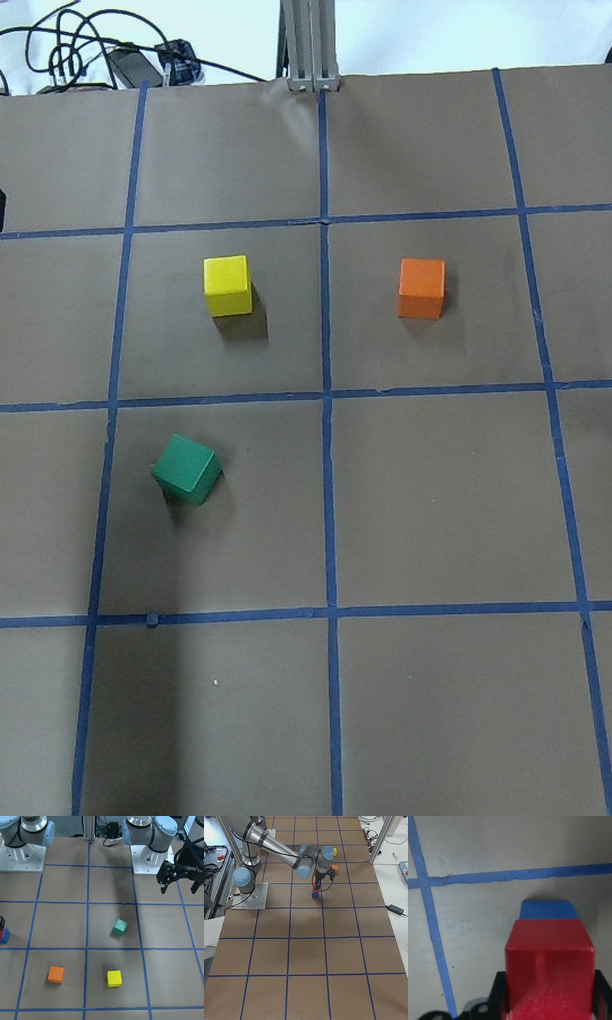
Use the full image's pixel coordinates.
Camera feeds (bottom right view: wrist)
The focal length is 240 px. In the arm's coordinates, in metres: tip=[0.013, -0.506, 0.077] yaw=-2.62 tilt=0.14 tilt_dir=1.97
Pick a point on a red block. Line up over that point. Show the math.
Red block: pixel (549, 969)
Going straight down, the gripper lands at: (547, 983)
Error right in the image ≈ 0.000 m
Error up in the image ≈ 0.021 m
Image right, in the arm's axes = (cos(yaw), sin(yaw)) = (cos(-2.62), sin(-2.62)) = (-0.867, -0.498)
Image up, in the arm's axes = (-sin(yaw), cos(yaw)) = (0.498, -0.867)
Move = error right * image right + error up * image up = 0.000 * (-0.867, -0.498) + 0.021 * (0.498, -0.867) = (0.010, -0.018) m
New position = tip + move = (0.013, -0.506) + (0.010, -0.018) = (0.023, -0.524) m
Length of the move = sqrt(0.010^2 + (-0.018)^2) = 0.021 m
Lined up before moving (within 0.02 m)? 0.021 >= 0.02, so no
